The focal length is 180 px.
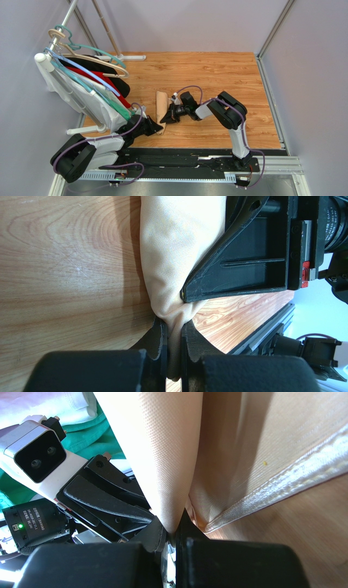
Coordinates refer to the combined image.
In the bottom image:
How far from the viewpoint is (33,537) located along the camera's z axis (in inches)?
8.01

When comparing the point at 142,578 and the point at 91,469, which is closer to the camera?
the point at 142,578

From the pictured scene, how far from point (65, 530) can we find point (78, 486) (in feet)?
0.30

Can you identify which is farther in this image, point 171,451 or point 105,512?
point 105,512

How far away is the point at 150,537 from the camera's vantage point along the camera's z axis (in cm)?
8.0

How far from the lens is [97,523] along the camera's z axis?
0.18 metres

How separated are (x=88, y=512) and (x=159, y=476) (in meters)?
0.12

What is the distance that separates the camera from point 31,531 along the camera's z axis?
8.02 inches

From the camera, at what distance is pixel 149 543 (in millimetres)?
74

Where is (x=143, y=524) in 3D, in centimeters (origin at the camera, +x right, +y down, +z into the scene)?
(-2.8, 3.6, 17.7)

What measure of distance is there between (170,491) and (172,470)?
0.040ft

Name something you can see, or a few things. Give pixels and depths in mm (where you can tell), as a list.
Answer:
- hem (282, 477)
- cloth (163, 445): 81 mm

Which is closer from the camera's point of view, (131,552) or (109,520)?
(131,552)

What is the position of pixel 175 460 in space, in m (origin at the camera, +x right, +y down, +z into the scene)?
(0.002, -0.014, 0.085)

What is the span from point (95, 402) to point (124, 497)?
0.491 ft

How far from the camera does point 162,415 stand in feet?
0.24

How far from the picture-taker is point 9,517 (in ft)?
0.64

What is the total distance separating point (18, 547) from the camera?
193 millimetres
